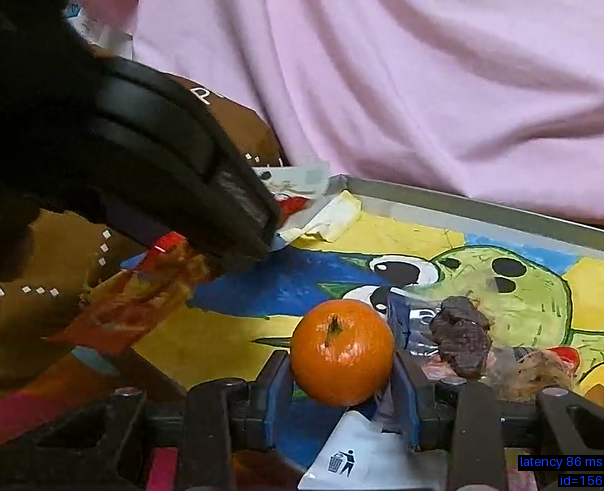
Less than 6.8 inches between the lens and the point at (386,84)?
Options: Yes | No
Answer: No
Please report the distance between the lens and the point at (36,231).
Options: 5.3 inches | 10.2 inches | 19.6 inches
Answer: 10.2 inches
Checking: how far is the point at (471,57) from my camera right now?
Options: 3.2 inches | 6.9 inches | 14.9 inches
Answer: 14.9 inches
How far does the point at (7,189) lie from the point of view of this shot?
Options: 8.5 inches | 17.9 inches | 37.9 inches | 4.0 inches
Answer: 4.0 inches
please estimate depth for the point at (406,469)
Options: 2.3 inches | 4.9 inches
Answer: 4.9 inches
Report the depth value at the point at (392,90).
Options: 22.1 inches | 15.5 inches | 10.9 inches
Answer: 15.5 inches
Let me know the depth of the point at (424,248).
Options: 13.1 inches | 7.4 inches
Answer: 13.1 inches
